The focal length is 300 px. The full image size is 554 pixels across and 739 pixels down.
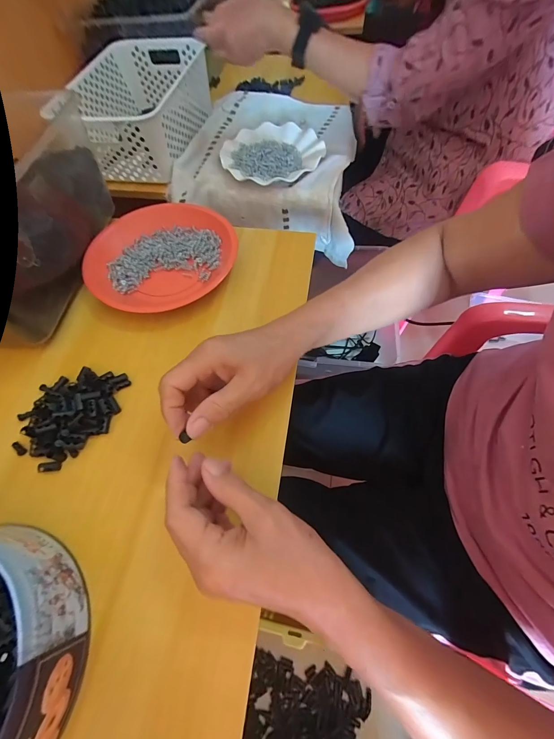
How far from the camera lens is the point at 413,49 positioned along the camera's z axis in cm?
42.0

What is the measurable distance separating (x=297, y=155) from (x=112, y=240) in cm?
35.8

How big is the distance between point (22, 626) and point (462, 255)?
43.9cm

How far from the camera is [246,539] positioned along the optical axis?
0.637 ft

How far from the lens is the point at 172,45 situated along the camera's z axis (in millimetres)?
612

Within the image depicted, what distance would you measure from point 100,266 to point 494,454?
512 mm

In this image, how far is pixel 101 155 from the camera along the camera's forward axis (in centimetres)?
53.3

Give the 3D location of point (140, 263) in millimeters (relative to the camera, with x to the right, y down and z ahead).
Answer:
(-184, -143, 408)

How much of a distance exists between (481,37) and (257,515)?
62.5cm

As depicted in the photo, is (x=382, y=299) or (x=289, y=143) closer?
(x=382, y=299)

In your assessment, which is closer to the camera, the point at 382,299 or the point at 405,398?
the point at 382,299

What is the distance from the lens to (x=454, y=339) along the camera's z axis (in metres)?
0.456

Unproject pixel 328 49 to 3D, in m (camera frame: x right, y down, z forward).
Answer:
(0.075, -0.463, 0.440)

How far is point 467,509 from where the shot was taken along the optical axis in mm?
315

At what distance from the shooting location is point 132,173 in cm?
55.9

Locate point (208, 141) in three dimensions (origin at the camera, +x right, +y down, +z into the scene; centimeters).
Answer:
(-13.9, -46.3, 61.6)

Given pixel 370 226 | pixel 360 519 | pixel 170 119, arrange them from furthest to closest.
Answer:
pixel 370 226, pixel 170 119, pixel 360 519

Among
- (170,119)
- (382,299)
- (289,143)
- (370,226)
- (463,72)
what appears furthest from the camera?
(370,226)

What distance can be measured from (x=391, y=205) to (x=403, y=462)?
51.5cm

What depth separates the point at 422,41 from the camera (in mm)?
417

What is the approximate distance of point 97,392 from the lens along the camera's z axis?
31.5cm

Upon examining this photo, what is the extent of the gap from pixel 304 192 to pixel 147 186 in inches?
11.82

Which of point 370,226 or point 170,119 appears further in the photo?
point 370,226
